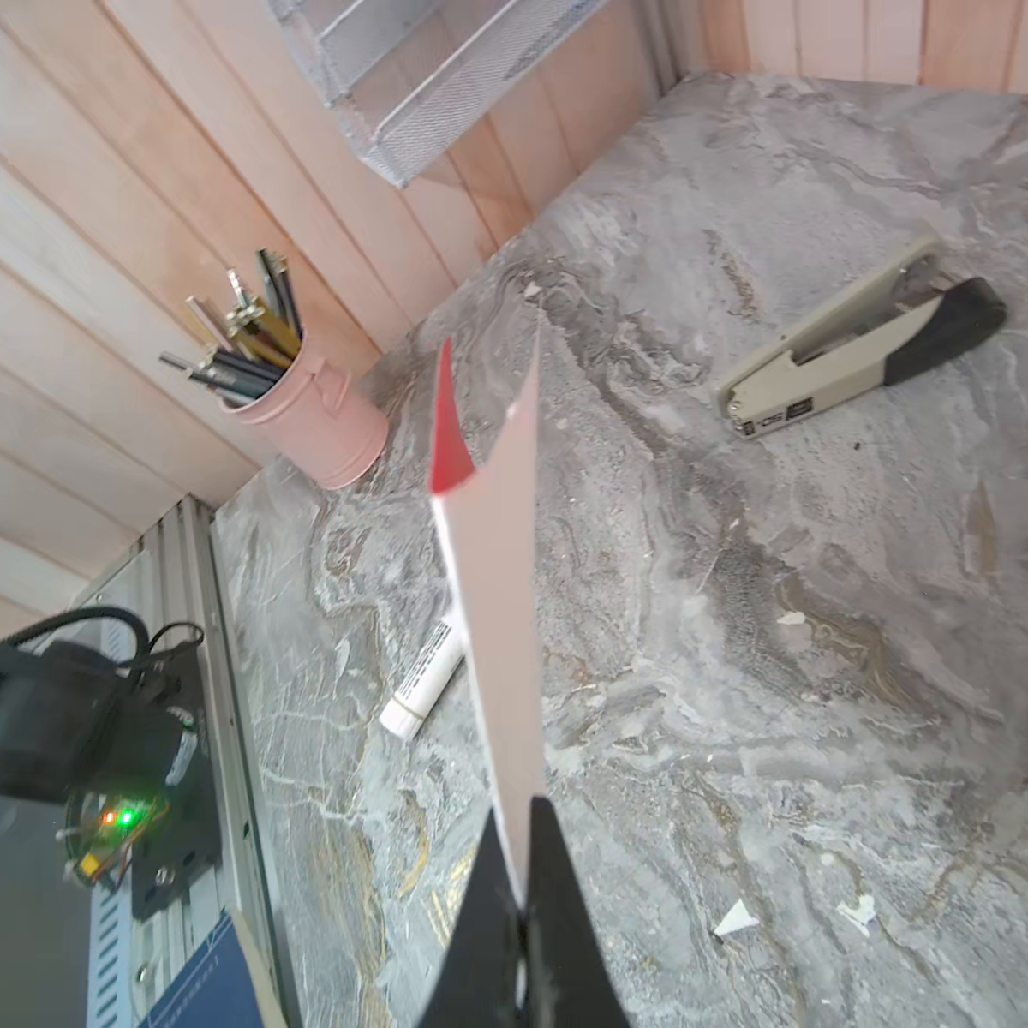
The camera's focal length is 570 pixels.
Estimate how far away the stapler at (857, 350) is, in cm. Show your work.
Physical span: about 5.6 cm
Edges: (825, 303), (880, 385)
Span in the image = sqrt((880 - 825)^2 + (385 - 303)^2) = 99 px
Distance = focal length * physical span / span in the image = 570 * 5.6 / 99 = 32.2 cm
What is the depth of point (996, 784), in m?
0.229
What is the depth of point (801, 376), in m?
0.337
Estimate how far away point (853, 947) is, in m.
0.224
